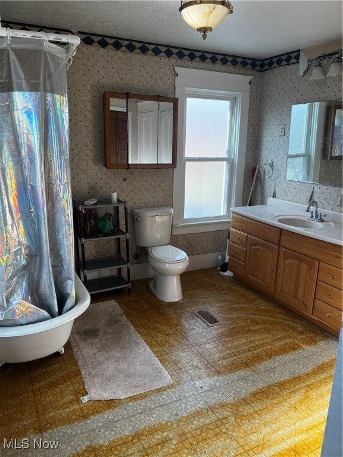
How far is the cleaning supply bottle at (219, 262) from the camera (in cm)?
419.7
